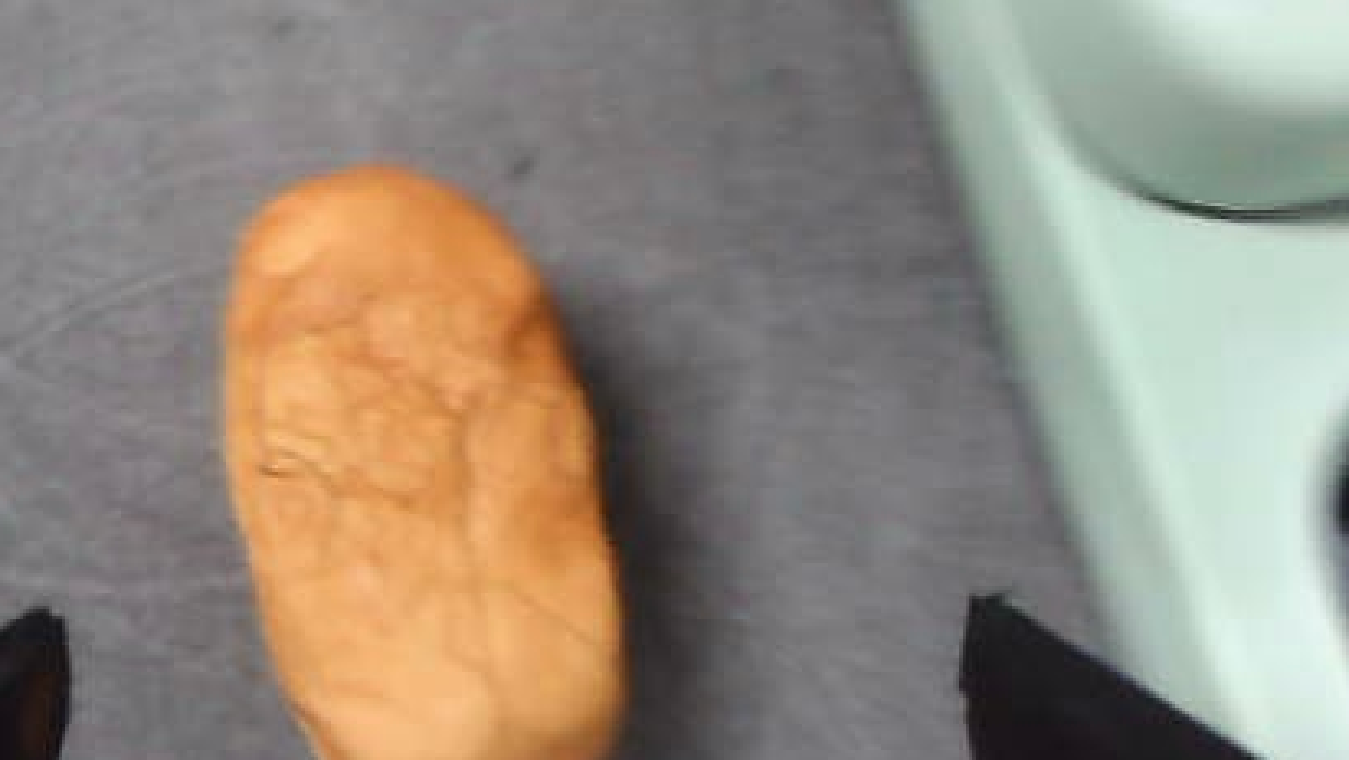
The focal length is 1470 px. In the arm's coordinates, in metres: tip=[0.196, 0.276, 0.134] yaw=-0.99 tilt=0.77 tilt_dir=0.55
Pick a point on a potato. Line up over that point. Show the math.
Potato: pixel (417, 496)
Going straight down, the gripper lands at: (496, 743)
Offset right in the picture ≈ -0.011 m
Offset up in the picture ≈ 0.030 m
Picture right, in the arm's axes = (cos(yaw), sin(yaw)) = (cos(-0.99), sin(-0.99)) = (0.549, -0.836)
Picture up, in the arm's axes = (-sin(yaw), cos(yaw)) = (0.836, 0.549)
Move = offset right * picture right + offset up * picture up = -0.011 * (0.549, -0.836) + 0.030 * (0.836, 0.549) = (0.019, 0.026) m
New position = tip + move = (0.196, 0.276) + (0.019, 0.026) = (0.215, 0.302) m
Distance to move = sqrt(0.019^2 + 0.026^2) = 0.032 m
Lined up to begin with (within 0.02 m)? 0.032 >= 0.02, so no
